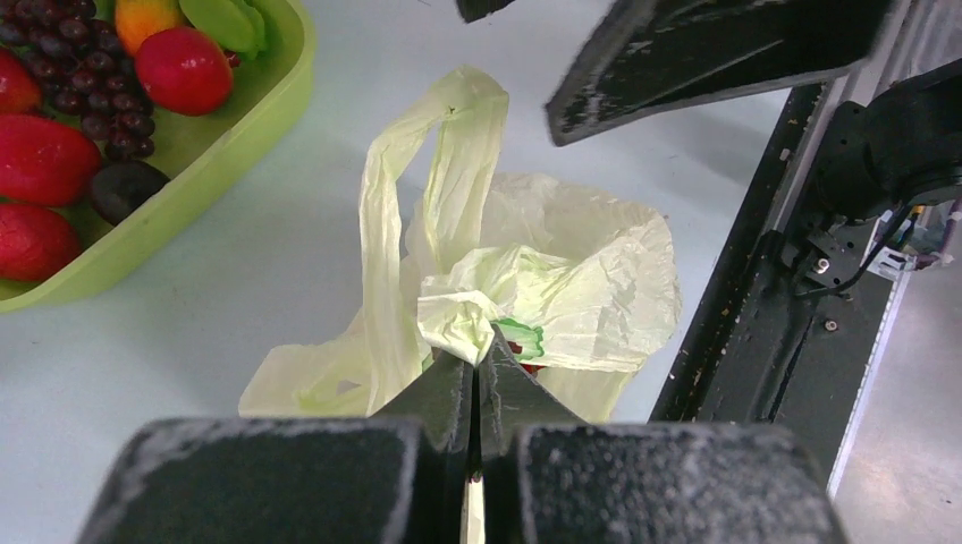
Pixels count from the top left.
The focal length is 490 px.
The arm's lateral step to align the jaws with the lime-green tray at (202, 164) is 21.9 centimeters to the left.
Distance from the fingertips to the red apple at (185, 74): 41.4 centimeters.
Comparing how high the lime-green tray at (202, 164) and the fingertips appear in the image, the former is higher.
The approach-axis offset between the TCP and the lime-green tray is 22.8 centimeters.
